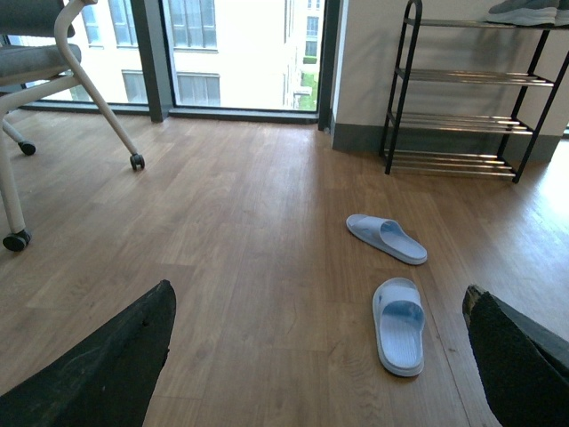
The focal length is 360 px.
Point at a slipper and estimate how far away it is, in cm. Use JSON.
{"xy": [382, 233], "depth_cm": 91.9}
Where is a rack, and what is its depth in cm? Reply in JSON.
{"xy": [465, 164], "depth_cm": 142.5}
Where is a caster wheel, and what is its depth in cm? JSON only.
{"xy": [137, 160], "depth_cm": 132.5}
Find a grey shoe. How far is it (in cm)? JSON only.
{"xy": [524, 15], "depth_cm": 101.3}
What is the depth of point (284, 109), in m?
2.06
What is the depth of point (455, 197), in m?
1.19
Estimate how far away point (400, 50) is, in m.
1.27
